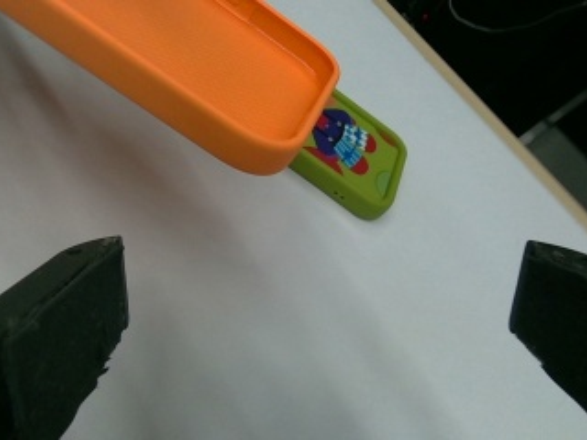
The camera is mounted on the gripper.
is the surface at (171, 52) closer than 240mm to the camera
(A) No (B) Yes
B
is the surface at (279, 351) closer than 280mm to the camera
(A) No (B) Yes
B
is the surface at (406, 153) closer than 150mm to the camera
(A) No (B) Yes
A
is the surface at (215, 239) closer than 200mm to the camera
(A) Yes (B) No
A
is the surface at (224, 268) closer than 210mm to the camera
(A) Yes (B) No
A
